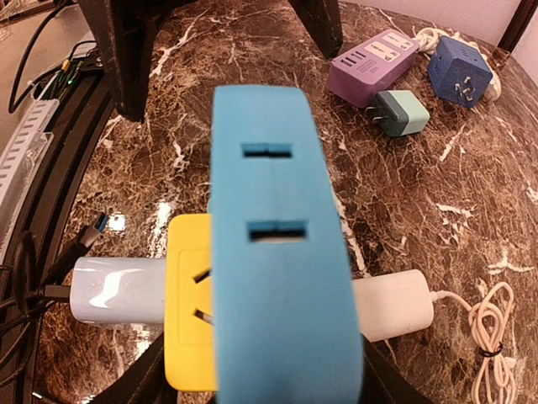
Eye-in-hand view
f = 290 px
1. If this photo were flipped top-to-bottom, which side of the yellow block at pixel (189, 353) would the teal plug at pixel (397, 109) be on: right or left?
right
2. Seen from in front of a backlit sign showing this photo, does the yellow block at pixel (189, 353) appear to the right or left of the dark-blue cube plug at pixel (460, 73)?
left
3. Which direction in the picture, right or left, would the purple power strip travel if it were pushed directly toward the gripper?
left
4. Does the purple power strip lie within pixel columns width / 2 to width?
yes
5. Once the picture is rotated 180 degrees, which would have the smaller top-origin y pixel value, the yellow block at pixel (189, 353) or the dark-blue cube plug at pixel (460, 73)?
the yellow block
